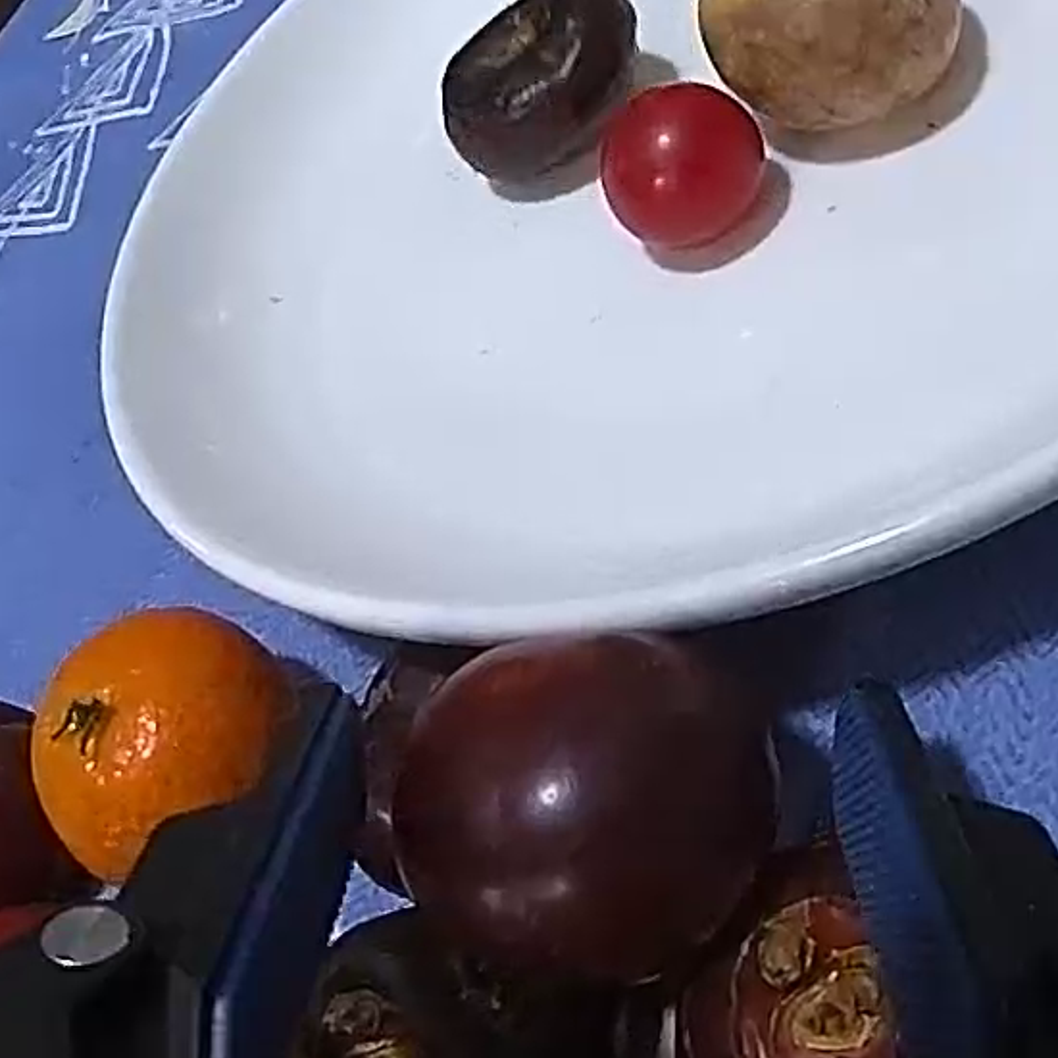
Question: As seen in the photo, which lies farther from the camera: the red cherry tomato @ (687, 154) or the dark brown fruit @ (591, 787)?
Answer: red cherry tomato

Question: I'm curious how wide the red cherry tomato @ (687, 154) is. I need it in millimetres. Roughly is fine. Leave out the unit.
Answer: 27

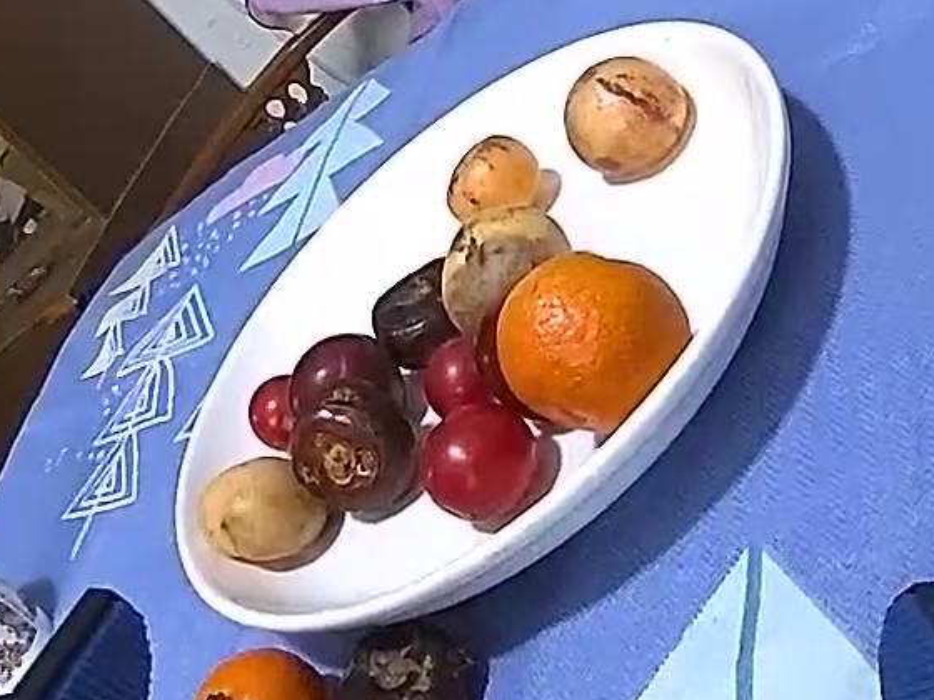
Question: As seen in the photo, which lies farther from the camera: the white plate or the orange @ (591, 332)?
Answer: white plate

Question: I'm curious how wide the orange @ (591, 332) is. I need it in millimetres. Roughly is fine. Leave out the unit.
Answer: 40

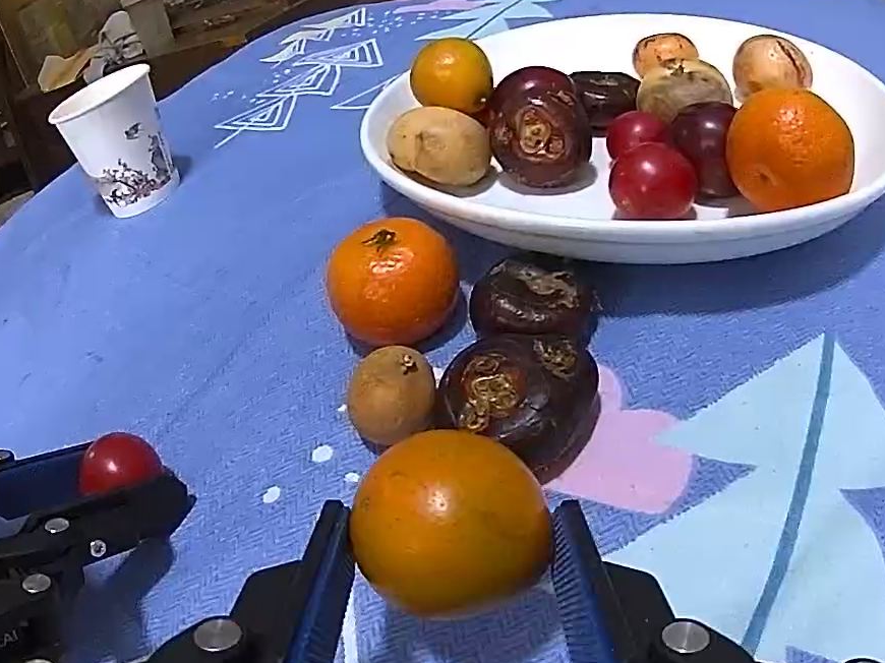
Question: As seen in the photo, which lies farther from the camera: the red tomato @ (651, 182) or the orange @ (448, 522)?
Answer: red tomato

